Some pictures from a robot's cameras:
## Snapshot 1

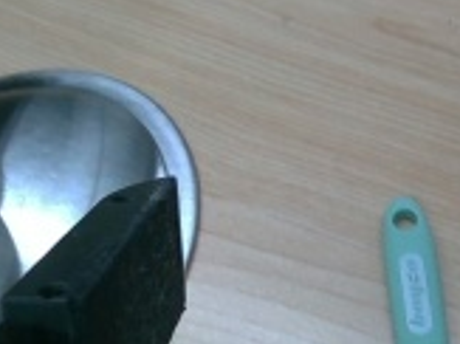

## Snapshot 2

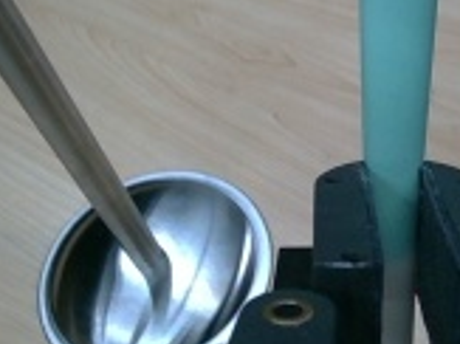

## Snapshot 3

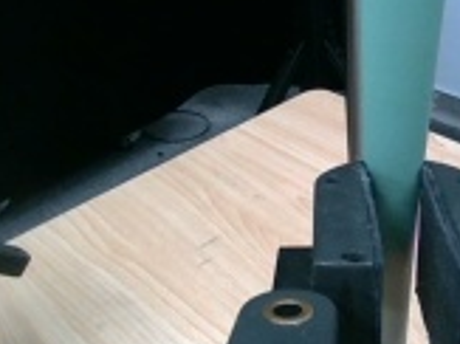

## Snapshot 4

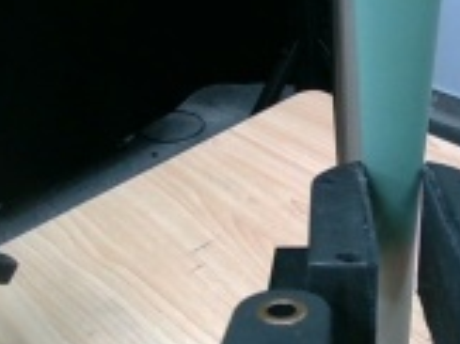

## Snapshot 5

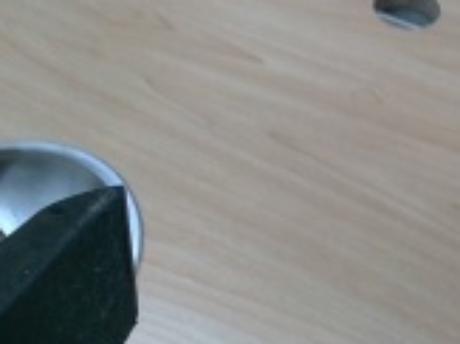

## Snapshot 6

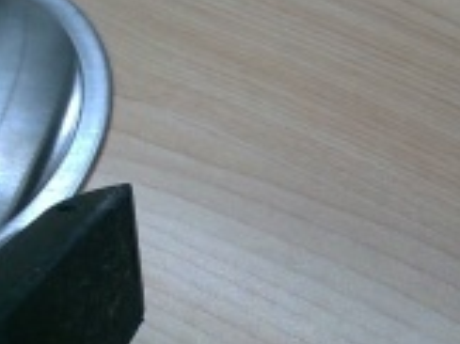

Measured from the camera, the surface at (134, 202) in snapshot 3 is 64.8 cm away.
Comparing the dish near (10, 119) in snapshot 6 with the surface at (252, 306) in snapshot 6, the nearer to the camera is the surface at (252, 306) in snapshot 6.
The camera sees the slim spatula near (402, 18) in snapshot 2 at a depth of 7.9 cm.
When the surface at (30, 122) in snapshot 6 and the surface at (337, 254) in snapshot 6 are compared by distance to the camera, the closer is the surface at (337, 254) in snapshot 6.
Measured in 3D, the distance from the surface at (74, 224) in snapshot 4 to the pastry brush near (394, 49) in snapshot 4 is 57.2 cm.
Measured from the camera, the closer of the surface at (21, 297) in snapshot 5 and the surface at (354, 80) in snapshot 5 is the surface at (21, 297) in snapshot 5.
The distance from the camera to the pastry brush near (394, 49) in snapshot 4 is 8.3 cm.
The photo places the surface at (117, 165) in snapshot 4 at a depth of 188.1 cm.
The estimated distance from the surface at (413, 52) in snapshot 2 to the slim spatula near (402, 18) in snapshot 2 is 0.5 cm.
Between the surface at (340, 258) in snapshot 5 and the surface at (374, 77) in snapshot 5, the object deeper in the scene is the surface at (374, 77) in snapshot 5.
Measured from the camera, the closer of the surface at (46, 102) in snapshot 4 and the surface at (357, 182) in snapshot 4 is the surface at (357, 182) in snapshot 4.
